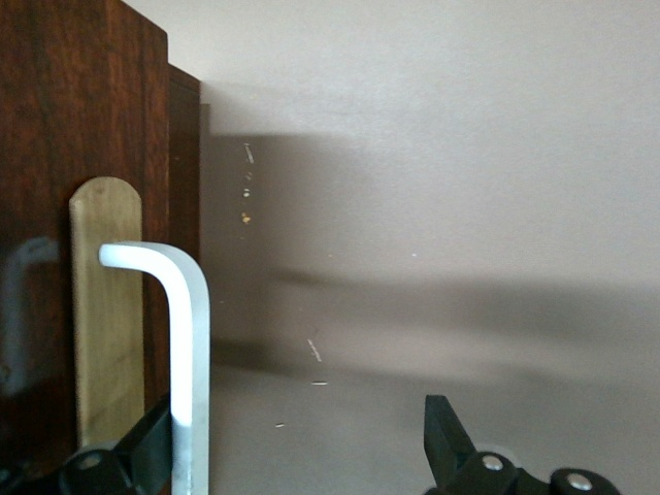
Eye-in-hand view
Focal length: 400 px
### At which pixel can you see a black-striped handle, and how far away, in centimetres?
There isn't a black-striped handle in this view.

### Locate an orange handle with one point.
I can't answer that: there isn't an orange handle in the photo.

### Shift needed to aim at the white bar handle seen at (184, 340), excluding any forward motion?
3.6cm to the left / 3.8cm up

